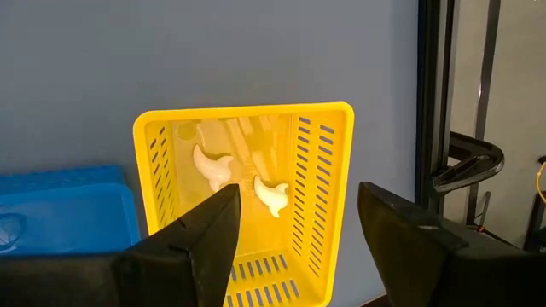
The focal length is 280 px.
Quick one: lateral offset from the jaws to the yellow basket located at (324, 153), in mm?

right 24

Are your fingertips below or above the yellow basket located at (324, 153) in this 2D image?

Below.

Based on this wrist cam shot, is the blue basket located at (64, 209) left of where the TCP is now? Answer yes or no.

Yes.

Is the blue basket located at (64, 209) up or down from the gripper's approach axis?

down

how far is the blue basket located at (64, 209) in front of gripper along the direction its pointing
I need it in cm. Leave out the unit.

5

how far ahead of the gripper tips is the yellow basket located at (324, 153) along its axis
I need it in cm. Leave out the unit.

7

